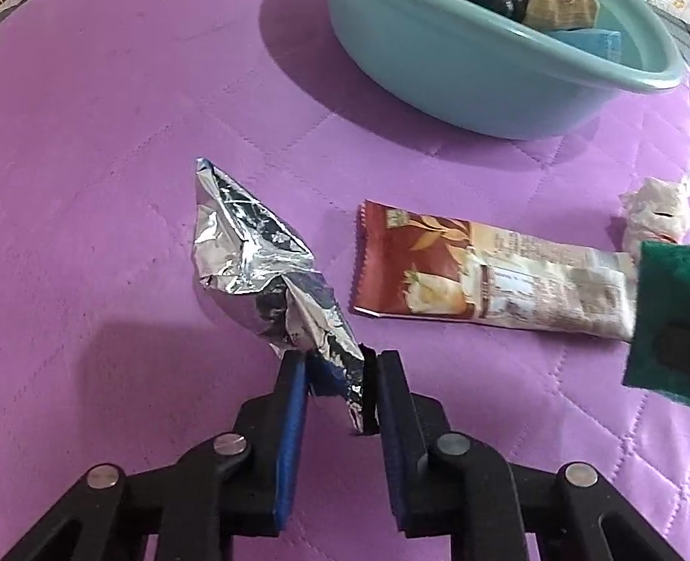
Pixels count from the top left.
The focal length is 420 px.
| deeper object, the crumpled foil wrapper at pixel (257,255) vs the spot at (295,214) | The spot at (295,214) |
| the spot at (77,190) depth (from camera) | 17 cm |
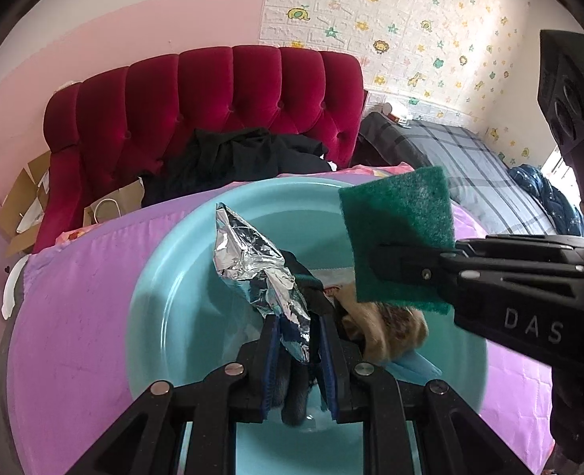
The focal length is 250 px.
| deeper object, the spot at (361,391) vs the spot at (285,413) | The spot at (285,413) |
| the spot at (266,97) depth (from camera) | 76 cm |
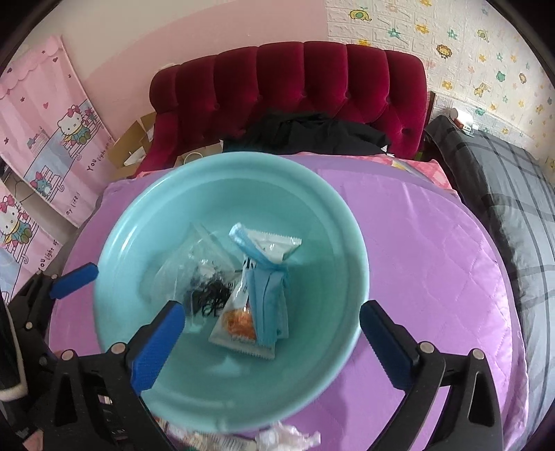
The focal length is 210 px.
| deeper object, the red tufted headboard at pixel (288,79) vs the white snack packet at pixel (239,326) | The red tufted headboard |
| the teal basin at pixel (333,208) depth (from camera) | 18 cm |
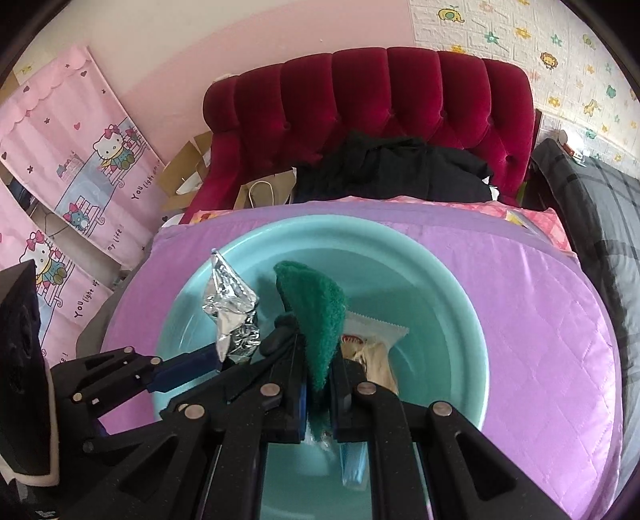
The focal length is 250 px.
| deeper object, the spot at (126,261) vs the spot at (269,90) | The spot at (126,261) |
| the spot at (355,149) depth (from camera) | 58 cm |
